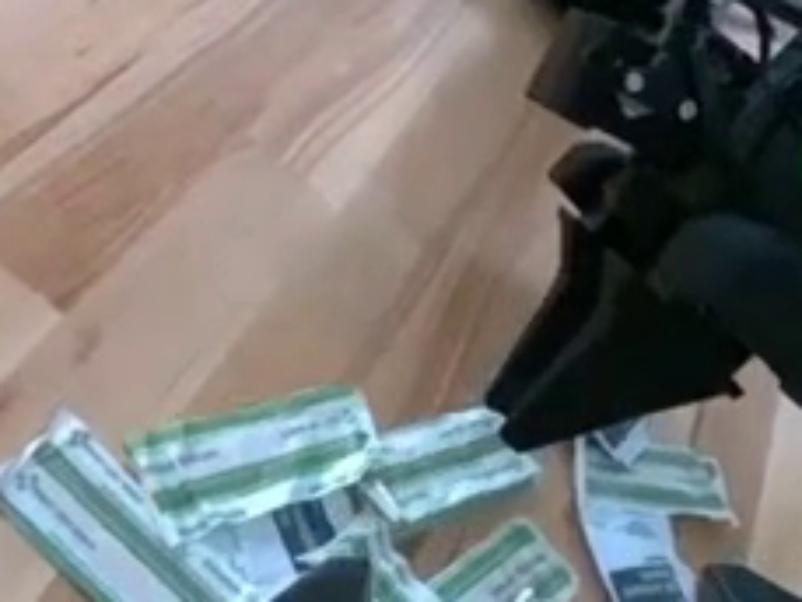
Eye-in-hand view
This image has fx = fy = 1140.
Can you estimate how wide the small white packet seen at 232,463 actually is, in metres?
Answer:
I'd estimate 0.034 m.
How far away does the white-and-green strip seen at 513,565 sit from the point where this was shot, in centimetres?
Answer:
The depth is 39.2 cm.
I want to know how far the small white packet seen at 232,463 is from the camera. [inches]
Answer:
Looks like 13.5 in.
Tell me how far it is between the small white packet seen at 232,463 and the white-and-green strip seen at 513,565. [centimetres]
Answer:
~10.6 cm
